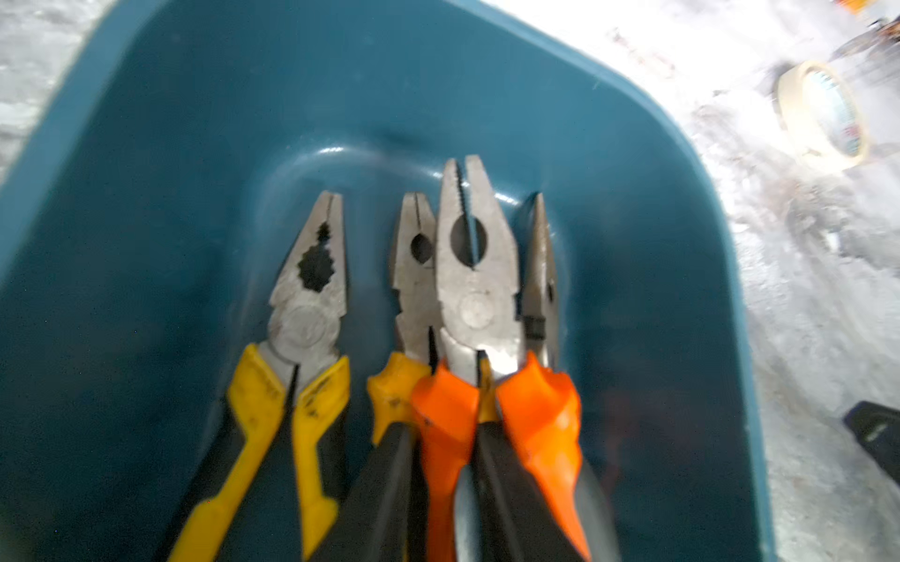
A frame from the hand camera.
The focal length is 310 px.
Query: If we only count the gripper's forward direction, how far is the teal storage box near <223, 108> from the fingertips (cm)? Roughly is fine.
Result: Close to 3 centimetres.
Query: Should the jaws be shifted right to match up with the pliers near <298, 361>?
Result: no
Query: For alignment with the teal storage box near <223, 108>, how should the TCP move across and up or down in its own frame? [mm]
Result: You'd move 58 millimetres to the left and 85 millimetres up.
